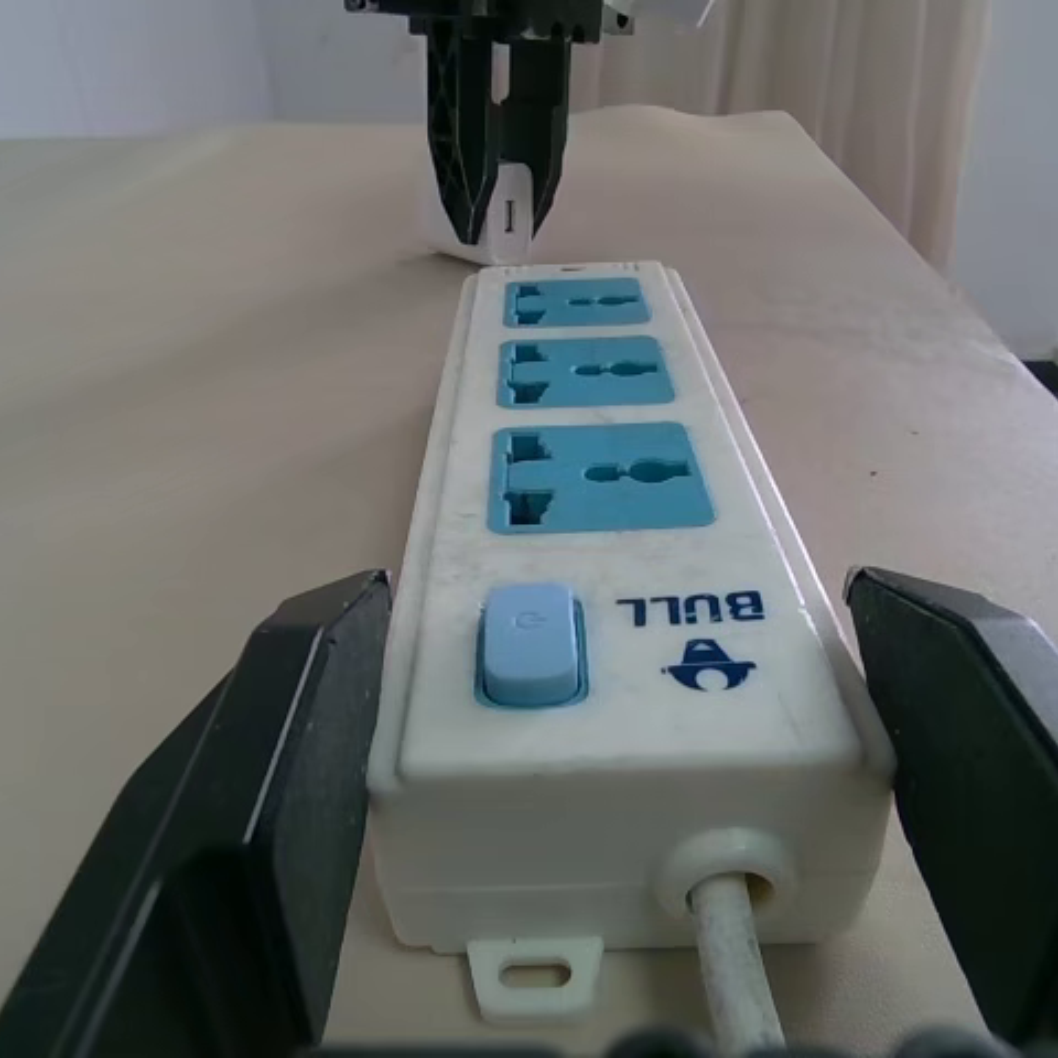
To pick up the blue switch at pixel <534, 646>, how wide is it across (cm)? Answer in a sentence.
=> The real width of the blue switch at pixel <534, 646> is roughly 1.3 cm.
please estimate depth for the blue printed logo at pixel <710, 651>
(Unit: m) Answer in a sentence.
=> The distance between the lens and the blue printed logo at pixel <710, 651> is 0.102 m.
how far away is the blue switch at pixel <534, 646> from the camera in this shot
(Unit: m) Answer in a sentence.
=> The blue switch at pixel <534, 646> sits 0.098 m from the camera.
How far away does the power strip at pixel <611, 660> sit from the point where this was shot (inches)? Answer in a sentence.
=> The power strip at pixel <611, 660> has a depth from the camera of 4.0 in.
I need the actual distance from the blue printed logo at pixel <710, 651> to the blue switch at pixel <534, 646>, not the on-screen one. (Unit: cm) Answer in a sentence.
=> Between the blue printed logo at pixel <710, 651> and the blue switch at pixel <534, 646>, the distance is 2.1 cm.
